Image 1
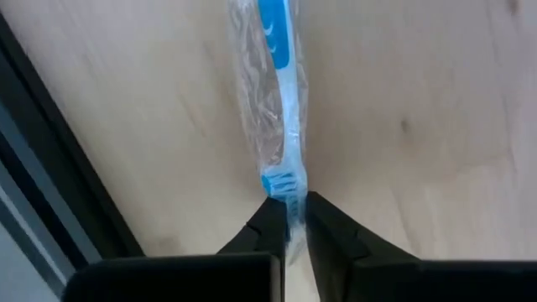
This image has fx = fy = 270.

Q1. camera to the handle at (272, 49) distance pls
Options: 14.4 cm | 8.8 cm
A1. 8.8 cm

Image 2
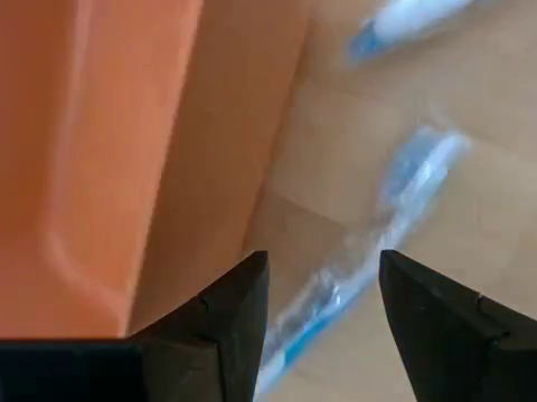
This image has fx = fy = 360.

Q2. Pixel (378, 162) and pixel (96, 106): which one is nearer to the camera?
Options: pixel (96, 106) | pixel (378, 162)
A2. pixel (378, 162)

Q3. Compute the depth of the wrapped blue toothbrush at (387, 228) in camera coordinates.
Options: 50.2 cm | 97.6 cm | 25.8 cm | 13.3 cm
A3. 13.3 cm

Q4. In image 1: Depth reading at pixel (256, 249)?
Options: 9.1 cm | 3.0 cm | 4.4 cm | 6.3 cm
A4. 6.3 cm

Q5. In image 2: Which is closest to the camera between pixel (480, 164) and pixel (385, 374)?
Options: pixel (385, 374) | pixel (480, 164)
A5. pixel (480, 164)

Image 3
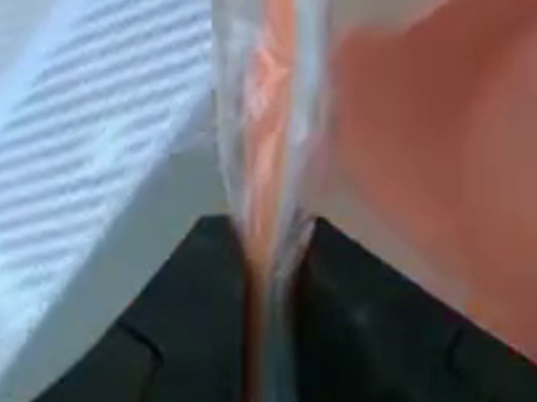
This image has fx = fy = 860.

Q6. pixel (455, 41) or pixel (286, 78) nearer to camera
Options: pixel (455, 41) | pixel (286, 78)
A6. pixel (286, 78)

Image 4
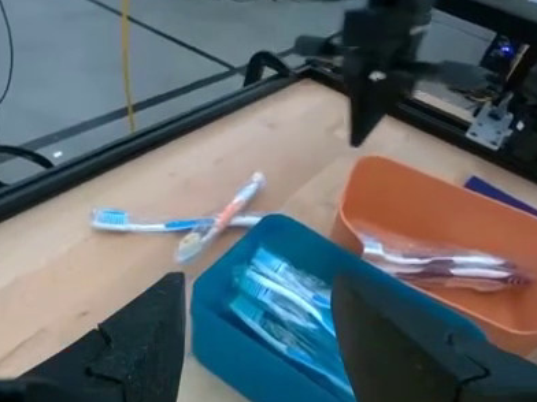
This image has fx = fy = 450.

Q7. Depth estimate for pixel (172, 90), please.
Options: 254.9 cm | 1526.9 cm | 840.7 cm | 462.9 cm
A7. 254.9 cm

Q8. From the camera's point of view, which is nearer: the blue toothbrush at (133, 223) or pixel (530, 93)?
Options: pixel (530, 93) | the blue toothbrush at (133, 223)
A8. the blue toothbrush at (133, 223)

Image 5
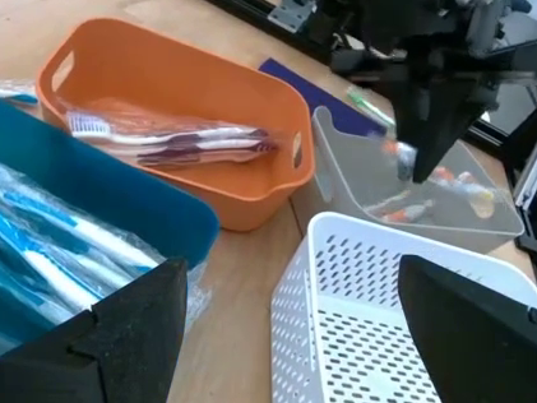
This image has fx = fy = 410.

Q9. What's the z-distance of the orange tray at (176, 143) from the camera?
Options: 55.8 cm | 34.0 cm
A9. 34.0 cm

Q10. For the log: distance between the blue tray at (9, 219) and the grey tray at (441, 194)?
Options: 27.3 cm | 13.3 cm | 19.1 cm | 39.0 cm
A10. 39.0 cm

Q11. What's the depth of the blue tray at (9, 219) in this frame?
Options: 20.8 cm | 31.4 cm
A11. 20.8 cm

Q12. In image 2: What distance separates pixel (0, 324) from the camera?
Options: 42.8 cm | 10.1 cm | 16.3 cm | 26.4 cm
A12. 16.3 cm

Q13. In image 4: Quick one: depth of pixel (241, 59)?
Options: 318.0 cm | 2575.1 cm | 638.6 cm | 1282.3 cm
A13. 318.0 cm

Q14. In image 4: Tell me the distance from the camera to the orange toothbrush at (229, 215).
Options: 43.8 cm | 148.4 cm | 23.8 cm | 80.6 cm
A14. 43.8 cm

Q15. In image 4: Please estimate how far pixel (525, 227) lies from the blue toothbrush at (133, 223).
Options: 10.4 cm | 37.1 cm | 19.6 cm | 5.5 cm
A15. 37.1 cm

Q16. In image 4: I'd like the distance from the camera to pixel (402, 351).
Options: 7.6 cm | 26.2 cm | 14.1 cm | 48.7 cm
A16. 7.6 cm

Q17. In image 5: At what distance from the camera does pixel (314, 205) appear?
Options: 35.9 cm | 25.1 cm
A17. 35.9 cm

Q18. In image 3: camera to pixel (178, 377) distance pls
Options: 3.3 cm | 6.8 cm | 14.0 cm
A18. 6.8 cm

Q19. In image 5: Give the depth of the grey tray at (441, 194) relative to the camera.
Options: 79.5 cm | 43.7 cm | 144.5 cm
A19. 43.7 cm

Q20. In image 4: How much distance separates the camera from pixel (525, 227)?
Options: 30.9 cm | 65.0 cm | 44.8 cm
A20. 44.8 cm

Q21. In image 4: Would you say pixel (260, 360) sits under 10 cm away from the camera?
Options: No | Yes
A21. No

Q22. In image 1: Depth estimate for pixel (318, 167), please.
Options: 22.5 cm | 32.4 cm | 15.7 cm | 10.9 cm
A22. 10.9 cm

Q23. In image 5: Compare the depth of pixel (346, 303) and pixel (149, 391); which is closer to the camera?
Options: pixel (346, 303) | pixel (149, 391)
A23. pixel (149, 391)

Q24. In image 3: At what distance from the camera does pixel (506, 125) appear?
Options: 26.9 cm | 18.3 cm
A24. 26.9 cm

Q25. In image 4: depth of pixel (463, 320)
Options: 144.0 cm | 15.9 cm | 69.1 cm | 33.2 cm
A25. 33.2 cm

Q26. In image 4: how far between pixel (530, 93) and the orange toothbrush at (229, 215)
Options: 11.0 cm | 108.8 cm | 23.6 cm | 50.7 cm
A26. 50.7 cm

